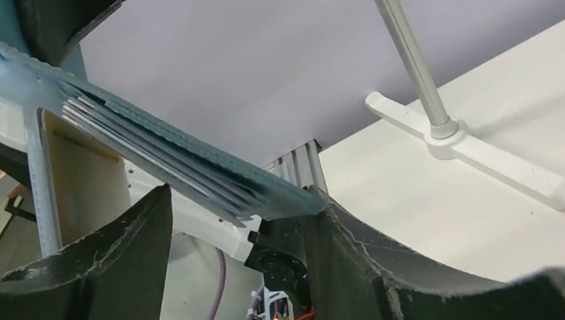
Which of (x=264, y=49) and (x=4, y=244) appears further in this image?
(x=4, y=244)

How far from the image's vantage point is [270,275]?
0.480 m

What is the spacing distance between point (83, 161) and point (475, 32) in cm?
69.8

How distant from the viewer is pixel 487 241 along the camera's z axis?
49.2cm

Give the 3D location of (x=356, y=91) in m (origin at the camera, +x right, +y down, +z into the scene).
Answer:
(0.127, -0.119, 0.752)

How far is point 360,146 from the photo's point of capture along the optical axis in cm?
71.8

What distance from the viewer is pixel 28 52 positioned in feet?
0.454

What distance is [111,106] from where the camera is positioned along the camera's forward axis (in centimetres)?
10.5

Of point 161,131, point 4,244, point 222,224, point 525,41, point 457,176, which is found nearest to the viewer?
point 161,131

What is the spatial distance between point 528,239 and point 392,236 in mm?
150

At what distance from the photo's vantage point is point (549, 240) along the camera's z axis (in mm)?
460

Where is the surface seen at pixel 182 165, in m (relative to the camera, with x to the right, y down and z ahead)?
(-0.027, 0.001, 0.112)

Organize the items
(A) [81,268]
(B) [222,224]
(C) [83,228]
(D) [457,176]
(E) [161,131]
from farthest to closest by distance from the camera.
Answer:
(D) [457,176]
(B) [222,224]
(C) [83,228]
(E) [161,131]
(A) [81,268]

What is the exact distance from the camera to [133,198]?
44.6 centimetres

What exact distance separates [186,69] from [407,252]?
657mm

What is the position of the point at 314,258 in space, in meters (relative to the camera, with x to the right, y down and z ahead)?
(0.008, 0.027, 0.120)

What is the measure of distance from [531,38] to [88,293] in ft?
2.494

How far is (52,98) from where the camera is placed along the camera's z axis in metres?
0.110

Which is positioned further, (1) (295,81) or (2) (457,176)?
(1) (295,81)

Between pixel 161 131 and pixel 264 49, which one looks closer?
pixel 161 131

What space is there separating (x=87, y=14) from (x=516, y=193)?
19.50 inches

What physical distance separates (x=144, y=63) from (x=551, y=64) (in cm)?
60.4

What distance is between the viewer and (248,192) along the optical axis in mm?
116
